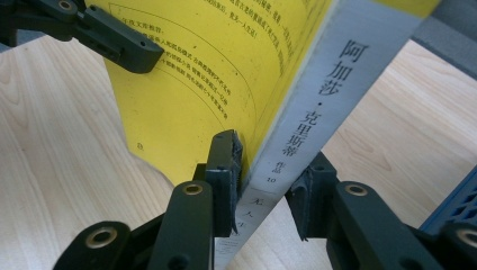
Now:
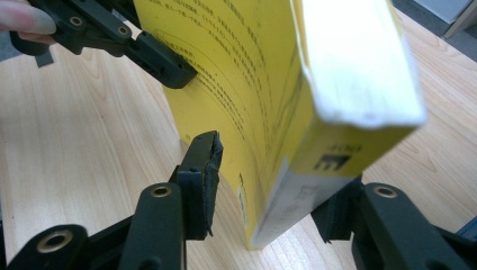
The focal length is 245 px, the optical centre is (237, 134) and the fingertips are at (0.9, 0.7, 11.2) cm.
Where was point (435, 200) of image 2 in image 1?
[392, 201]
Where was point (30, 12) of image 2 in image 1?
out of view
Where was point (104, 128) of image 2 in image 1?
[25, 163]
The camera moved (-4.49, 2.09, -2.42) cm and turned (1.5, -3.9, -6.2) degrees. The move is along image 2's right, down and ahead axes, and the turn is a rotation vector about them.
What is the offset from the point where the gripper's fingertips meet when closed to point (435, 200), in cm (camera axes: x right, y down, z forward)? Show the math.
In image 1: (392, 201)
Lens distortion: small
Without the rotation = (392, 201) rotated by (-1.5, 3.9, 6.2) degrees = (409, 229)
Parallax in y = 229 − 200 = 29 px
Pixels from centre = 229 − 134 = 95 px
Depth = (focal length × move down − pixels from centre × move ahead) ÷ parallax = (245 × 2.09 − 95 × (-2.42)) ÷ 29 = (512.05 − (-229.9)) ÷ 29 = 741.95 ÷ 29 = 25.6 cm
Right of the camera ≈ 20.9 cm
Down from the camera ≈ 7.0 cm
Offset = (right, down, depth) − fingertips = (20.9, 7.0, 25.6) − (0.9, 0.7, 11.2) = (20.0, 6.3, 14.4) cm
Between the fingers? no
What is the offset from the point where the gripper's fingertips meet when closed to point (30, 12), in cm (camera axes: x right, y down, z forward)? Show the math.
In image 1: out of view, so can't triangulate
Depth by eye ≈ 11.6 cm
Right of the camera = (x − centre x) × depth ÷ focal length = (30 − 237) × 11.6 ÷ 245 = -9.8 cm
Down from the camera = (y − centre y) × depth ÷ focal length = (12 − 134) × 11.6 ÷ 245 = -5.8 cm
Offset = (right, down, depth) − fingertips = (-9.8, -5.8, 11.6) − (0.9, 0.7, 11.2) = (-10.7, -6.5, 0.4) cm
Between the fingers? no
